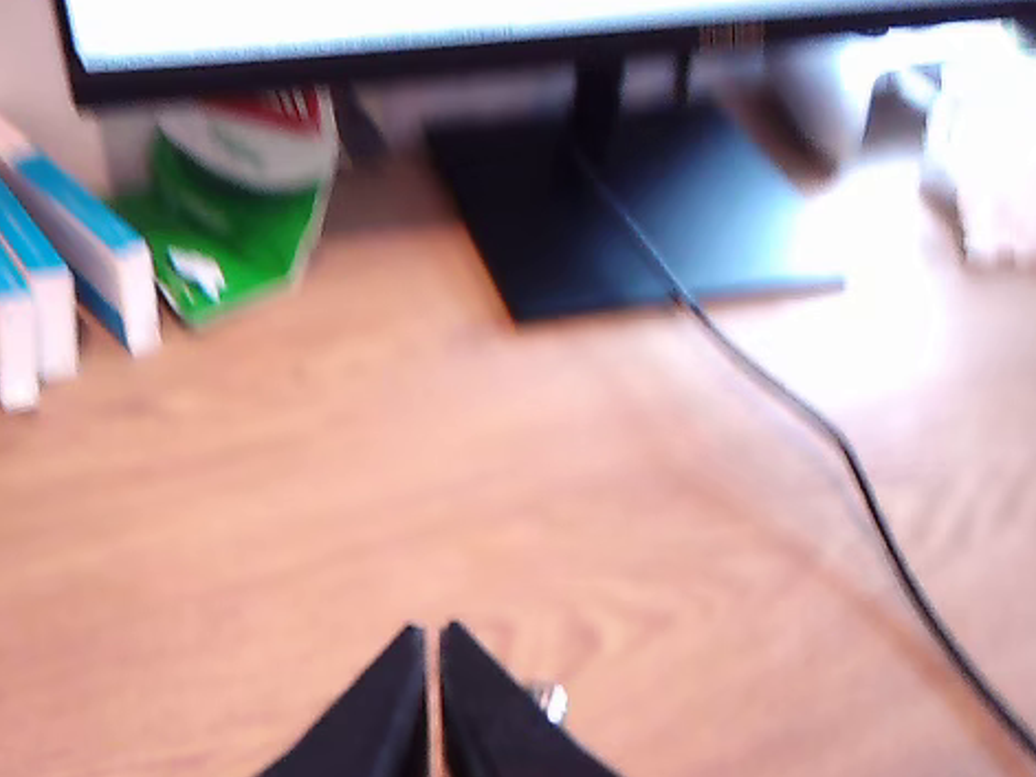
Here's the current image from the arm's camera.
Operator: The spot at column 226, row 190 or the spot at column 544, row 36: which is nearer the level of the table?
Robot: It's the spot at column 226, row 190.
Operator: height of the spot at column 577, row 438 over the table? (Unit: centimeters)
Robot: Its height is 0.0 cm.
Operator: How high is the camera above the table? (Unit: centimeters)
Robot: The camera is at 30.6 cm.
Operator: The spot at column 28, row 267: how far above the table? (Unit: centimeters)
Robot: Its height is 5.0 cm.
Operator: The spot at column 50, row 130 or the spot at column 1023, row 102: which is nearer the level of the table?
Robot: The spot at column 50, row 130 is lower.
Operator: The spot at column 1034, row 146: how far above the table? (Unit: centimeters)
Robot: Its height is 4.1 cm.
